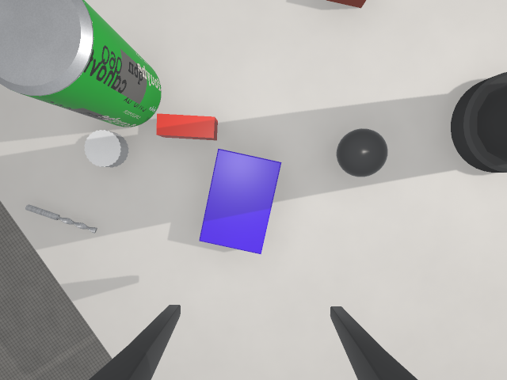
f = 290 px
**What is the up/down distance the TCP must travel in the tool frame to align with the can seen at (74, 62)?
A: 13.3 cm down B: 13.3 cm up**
B

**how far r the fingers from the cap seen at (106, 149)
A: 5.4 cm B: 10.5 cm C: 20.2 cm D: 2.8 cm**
C

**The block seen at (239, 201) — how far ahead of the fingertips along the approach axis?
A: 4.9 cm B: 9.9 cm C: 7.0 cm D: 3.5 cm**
B

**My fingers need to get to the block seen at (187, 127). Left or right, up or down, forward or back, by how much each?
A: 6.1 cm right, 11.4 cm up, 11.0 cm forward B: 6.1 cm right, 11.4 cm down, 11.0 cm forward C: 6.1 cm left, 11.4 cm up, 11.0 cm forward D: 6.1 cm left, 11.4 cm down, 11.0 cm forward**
C

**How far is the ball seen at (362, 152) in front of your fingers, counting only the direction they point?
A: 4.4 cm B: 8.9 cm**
B

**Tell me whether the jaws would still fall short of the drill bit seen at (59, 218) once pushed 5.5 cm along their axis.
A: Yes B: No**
A

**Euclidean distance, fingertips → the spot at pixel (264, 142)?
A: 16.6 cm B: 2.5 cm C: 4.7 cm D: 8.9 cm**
A

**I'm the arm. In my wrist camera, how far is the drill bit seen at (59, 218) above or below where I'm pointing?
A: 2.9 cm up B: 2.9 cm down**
A

